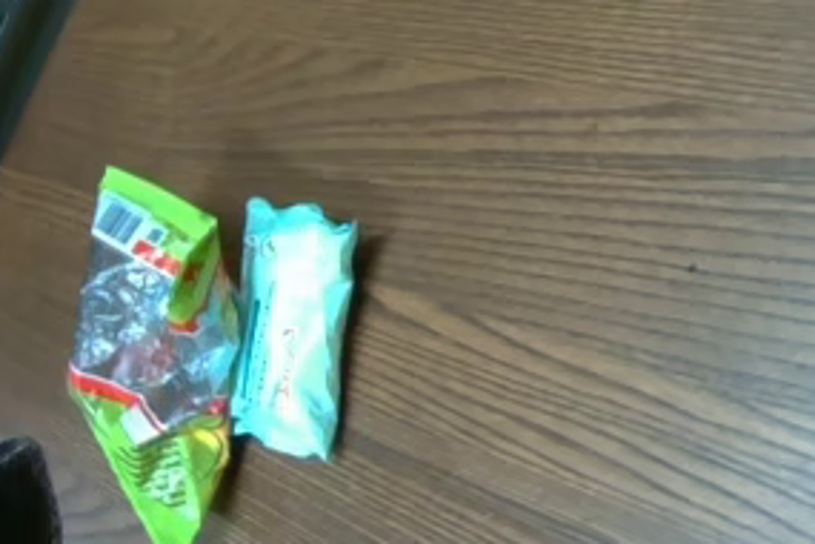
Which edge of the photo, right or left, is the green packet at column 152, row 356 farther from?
Right.
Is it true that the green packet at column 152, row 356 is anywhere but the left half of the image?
No.
